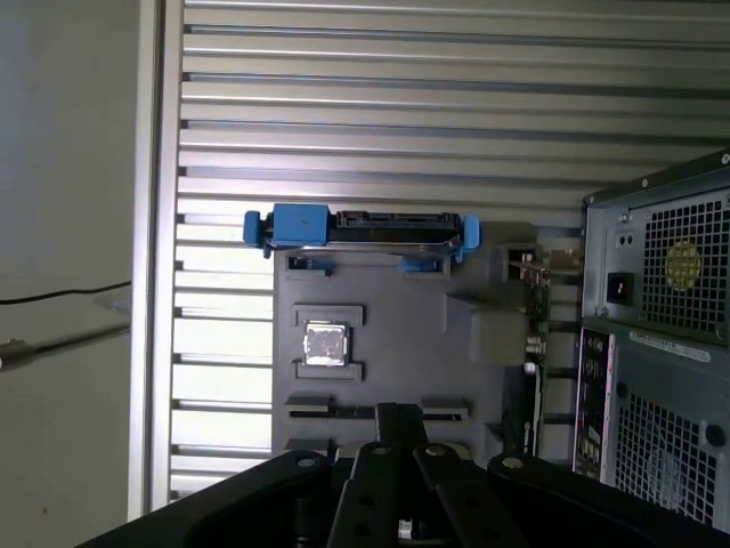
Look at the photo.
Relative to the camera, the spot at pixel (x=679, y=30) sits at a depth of 369 mm.
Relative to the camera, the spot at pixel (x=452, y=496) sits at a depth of 89 mm.
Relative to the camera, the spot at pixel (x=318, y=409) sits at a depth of 353 mm.
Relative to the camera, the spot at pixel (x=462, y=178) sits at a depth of 376 mm.
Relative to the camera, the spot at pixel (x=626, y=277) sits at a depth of 328 mm.
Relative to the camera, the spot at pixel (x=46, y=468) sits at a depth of 1192 mm.
